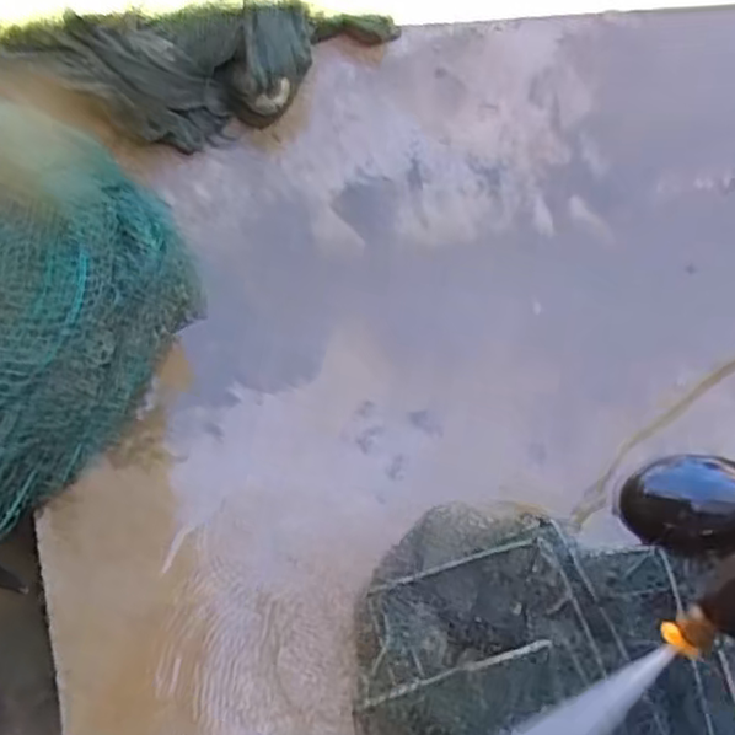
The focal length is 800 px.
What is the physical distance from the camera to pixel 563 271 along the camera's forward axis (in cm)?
101.6

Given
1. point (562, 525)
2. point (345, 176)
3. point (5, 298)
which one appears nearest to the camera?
point (5, 298)

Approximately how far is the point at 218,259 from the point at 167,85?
20.9cm

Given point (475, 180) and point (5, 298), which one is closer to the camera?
point (5, 298)

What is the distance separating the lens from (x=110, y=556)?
2.811ft

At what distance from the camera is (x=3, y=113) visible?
2.955 feet

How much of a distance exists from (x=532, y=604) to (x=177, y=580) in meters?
0.378

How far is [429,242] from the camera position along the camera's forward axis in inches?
39.19

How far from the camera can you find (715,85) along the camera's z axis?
1129 millimetres

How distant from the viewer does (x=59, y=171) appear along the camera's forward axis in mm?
861

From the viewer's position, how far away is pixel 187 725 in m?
0.812

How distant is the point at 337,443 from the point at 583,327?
338mm

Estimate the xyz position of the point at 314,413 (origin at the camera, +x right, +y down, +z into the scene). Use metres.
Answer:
(-0.061, 0.053, 0.910)

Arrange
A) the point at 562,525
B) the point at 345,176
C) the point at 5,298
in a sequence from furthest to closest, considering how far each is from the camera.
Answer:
1. the point at 345,176
2. the point at 562,525
3. the point at 5,298

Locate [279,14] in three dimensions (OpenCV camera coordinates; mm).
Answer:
(-101, -397, 933)

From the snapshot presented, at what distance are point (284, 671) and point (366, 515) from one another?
190mm

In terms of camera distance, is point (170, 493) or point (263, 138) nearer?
point (170, 493)

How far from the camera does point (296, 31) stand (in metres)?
0.946

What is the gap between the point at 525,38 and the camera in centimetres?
107.5

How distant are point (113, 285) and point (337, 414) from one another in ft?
0.931

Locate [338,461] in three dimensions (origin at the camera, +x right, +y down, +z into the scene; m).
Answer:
(-0.033, 0.107, 0.901)

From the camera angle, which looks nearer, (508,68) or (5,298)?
(5,298)

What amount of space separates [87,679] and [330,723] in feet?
0.863
